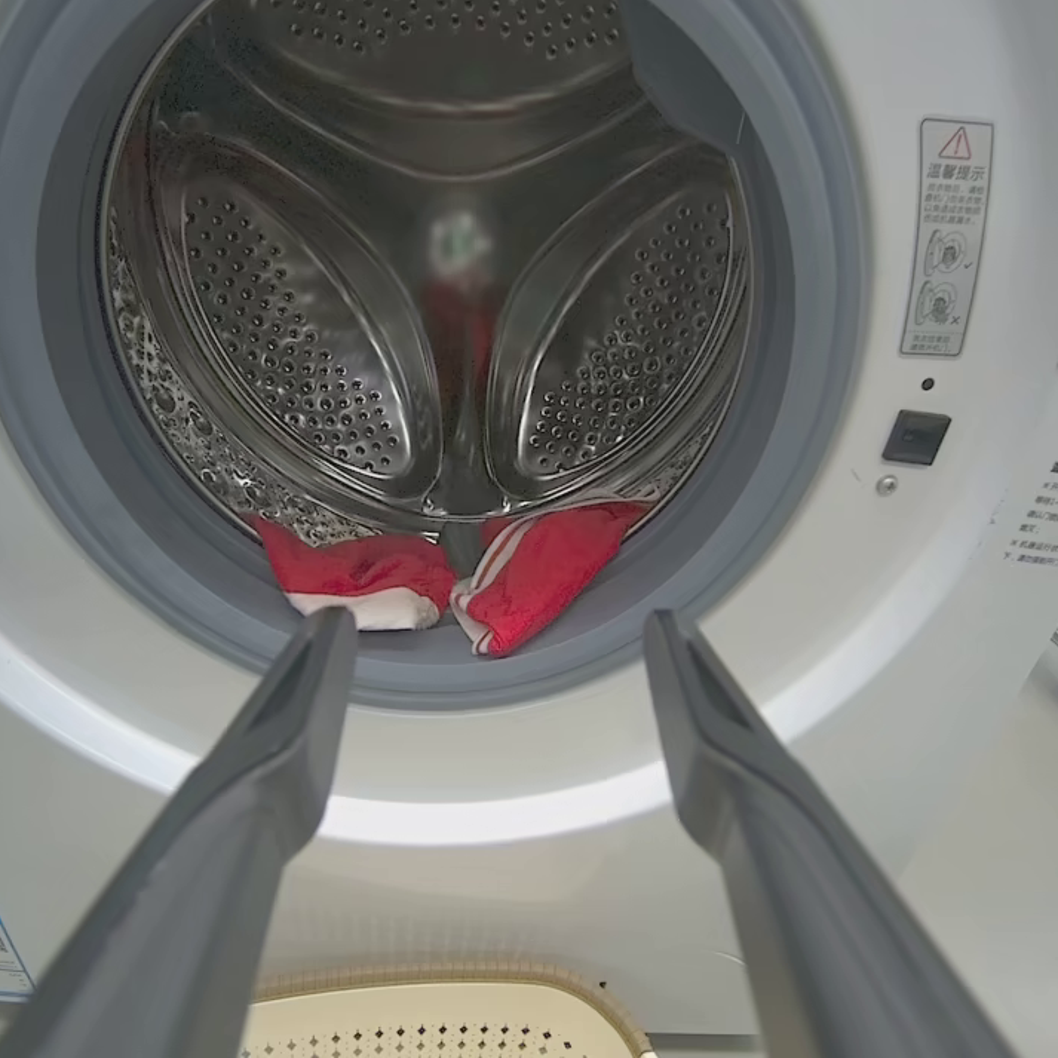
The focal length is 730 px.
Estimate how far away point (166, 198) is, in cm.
53.7
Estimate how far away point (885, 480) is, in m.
0.288
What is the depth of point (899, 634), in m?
0.309
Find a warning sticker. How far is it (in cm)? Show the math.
Position in the image: (957, 143)
Edge pixels: (937, 355), (958, 122)
Size in pixels = √((958 - 937)² + (355 - 122)²) = 234 px
Actual size ≈ 7.6 cm
Depth = focal length · actual size / size in pixels = 730 · 7.6 / 234 = 23.7 cm
